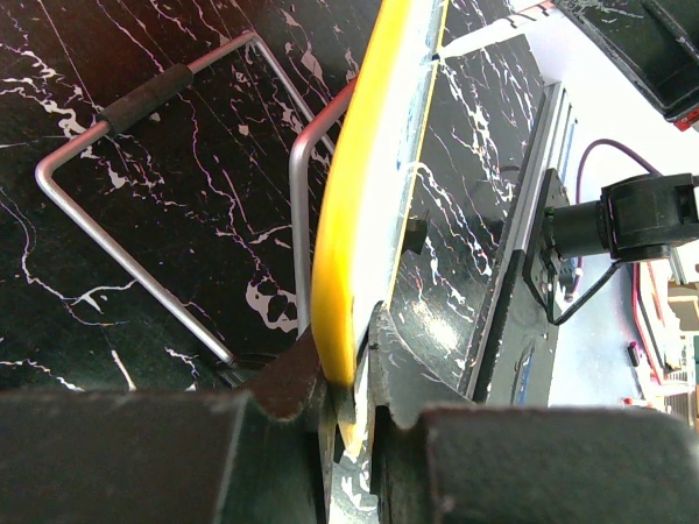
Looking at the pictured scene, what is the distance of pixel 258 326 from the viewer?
0.234m

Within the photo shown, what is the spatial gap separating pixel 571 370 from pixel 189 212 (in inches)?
20.46

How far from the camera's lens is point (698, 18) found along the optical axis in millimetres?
196

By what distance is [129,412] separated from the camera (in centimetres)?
3.3

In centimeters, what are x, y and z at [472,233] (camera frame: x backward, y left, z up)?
(-42.3, -11.5, 2.7)

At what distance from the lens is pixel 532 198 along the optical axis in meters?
0.533

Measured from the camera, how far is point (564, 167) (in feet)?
2.155

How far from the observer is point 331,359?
3.60 inches

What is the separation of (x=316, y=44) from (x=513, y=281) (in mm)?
294

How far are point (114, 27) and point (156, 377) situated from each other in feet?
0.510

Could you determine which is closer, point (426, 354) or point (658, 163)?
point (426, 354)

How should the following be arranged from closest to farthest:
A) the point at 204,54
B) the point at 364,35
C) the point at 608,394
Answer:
the point at 204,54
the point at 364,35
the point at 608,394

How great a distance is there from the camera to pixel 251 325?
23.1 centimetres

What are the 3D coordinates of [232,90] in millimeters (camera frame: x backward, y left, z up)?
(-243, 63, 92)

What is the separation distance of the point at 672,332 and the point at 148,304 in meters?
1.192

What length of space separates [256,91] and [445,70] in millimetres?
240

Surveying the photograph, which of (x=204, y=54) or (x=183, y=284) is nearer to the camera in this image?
(x=183, y=284)

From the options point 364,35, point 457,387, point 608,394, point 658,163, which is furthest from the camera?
point 658,163

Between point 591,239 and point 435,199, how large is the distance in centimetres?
23.6

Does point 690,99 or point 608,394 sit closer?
point 690,99

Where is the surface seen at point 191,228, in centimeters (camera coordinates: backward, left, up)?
(-21.5, 7.4, 1.6)

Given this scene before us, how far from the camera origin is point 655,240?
1.463 ft

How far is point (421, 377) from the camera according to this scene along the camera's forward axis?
9.6 centimetres
